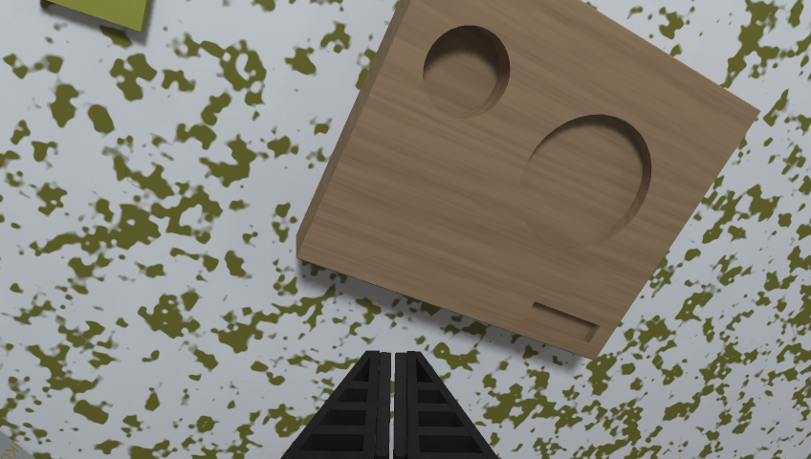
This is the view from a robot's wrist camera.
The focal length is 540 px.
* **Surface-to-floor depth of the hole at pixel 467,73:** 1.1 cm
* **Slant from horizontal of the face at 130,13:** 0 deg
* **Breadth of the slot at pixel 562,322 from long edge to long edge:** 0.9 cm
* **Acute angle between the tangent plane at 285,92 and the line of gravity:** 90 deg
